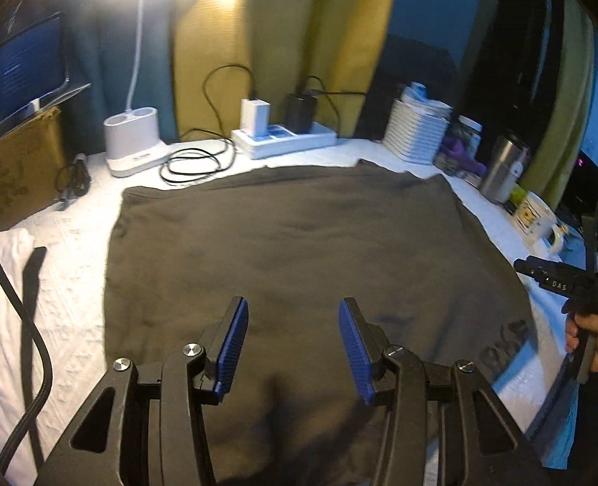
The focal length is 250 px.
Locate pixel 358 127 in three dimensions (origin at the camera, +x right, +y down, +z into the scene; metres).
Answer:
(0.130, -0.250, 0.479)

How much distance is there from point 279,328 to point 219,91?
0.36 m

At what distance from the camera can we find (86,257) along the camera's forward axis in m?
0.18

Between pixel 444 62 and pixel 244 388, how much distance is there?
0.71 m

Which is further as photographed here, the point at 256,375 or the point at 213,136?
the point at 213,136

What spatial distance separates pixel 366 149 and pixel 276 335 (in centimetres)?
42.8

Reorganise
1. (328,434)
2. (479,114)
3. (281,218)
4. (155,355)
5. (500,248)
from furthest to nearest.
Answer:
(479,114) → (500,248) → (281,218) → (155,355) → (328,434)

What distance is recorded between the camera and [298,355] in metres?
0.15

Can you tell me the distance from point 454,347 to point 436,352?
0.03 metres

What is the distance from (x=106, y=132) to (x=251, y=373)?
1.243 feet

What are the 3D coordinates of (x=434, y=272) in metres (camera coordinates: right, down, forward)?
(0.145, 0.032, 0.234)

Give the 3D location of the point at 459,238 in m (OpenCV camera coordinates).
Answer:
(0.211, -0.005, 0.273)

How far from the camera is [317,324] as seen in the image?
17.2 centimetres

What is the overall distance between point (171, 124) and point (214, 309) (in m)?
0.35

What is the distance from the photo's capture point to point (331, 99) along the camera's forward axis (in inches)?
16.02

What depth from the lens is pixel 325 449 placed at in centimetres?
10.9

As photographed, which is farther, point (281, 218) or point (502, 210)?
point (502, 210)

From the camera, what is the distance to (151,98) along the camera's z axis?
0.29 meters

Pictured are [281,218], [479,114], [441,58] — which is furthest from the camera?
[479,114]

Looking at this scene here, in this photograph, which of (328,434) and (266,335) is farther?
(266,335)

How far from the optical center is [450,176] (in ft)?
1.52

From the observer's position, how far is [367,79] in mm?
371

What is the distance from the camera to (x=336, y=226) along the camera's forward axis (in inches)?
10.39
